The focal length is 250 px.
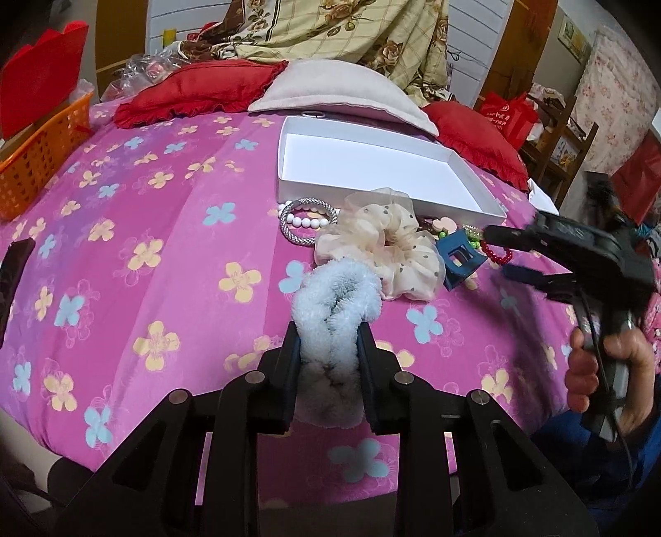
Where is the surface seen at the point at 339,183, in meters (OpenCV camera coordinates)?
(0.017, -0.112, 0.315)

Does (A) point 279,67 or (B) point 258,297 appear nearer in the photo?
(B) point 258,297

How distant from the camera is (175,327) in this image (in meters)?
0.17

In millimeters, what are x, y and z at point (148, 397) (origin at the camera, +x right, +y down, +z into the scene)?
(-126, 90, 131)

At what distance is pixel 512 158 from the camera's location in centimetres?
48.8

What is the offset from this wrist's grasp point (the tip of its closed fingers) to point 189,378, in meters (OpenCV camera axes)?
(-0.096, 0.041, 0.018)

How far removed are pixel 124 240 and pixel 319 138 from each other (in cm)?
33.8

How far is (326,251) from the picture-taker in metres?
0.19

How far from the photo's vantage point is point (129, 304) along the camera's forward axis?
16.7 cm

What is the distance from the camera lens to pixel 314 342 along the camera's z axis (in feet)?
0.34

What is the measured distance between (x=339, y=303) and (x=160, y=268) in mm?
172

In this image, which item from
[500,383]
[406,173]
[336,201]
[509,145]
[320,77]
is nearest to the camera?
[500,383]

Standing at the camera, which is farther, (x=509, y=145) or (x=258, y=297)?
(x=509, y=145)

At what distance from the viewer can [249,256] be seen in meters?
0.22

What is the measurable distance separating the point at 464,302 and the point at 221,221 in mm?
265

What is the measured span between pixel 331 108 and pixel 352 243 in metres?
0.42

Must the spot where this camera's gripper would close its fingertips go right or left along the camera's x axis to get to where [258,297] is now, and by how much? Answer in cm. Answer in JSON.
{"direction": "left", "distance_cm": 5.5}

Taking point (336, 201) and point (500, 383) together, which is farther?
point (336, 201)

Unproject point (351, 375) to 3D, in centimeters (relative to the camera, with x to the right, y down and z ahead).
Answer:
(1.0, 4.3, 9.8)

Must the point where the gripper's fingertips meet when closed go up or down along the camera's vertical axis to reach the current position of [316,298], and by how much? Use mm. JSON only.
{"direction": "up", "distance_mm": 22}

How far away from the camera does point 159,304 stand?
17.5 cm

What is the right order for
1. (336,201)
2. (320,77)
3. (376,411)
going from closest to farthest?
(376,411)
(336,201)
(320,77)

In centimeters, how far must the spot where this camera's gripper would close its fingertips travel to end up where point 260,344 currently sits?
7.0

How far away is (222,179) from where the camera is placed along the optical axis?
28.3 cm

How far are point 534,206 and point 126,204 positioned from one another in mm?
818

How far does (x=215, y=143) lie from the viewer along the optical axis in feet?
1.11

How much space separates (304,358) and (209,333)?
10.6 cm
